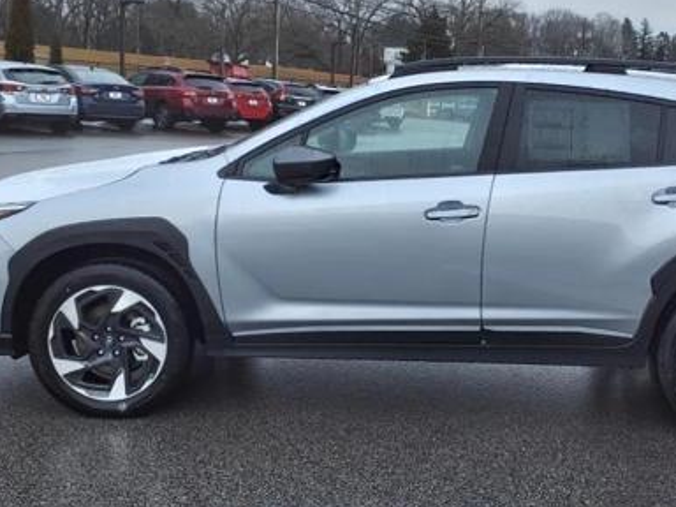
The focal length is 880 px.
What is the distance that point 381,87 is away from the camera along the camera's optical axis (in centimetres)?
414

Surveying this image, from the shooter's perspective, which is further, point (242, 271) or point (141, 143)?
point (141, 143)

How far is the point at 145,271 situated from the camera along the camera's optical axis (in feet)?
13.6

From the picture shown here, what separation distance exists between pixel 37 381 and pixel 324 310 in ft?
5.57

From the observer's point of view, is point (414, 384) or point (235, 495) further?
point (414, 384)

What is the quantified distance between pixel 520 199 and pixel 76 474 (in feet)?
7.16

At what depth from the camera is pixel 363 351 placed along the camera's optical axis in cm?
409

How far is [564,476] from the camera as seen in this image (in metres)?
3.69

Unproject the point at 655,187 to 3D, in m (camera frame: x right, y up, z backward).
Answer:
(1.42, 0.29, -3.83)

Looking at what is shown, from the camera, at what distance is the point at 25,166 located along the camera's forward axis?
14640 mm

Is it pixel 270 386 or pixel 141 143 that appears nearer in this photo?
pixel 270 386

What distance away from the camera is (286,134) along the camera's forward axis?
4.10m

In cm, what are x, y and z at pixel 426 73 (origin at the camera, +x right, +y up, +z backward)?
(43, 88, -425)

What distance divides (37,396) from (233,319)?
1208 mm

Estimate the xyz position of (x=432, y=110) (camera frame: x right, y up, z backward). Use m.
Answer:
(0.44, 0.67, -4.08)

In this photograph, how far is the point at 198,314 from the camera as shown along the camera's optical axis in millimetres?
4161

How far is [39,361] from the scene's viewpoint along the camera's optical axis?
13.8 ft

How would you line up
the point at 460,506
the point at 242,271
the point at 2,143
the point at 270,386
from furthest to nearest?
the point at 2,143
the point at 270,386
the point at 242,271
the point at 460,506

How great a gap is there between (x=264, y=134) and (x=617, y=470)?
2.19m

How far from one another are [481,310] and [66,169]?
226cm

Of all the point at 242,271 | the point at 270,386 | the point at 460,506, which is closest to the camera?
the point at 460,506

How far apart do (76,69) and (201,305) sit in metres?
22.5

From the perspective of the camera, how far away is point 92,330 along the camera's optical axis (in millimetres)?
4175
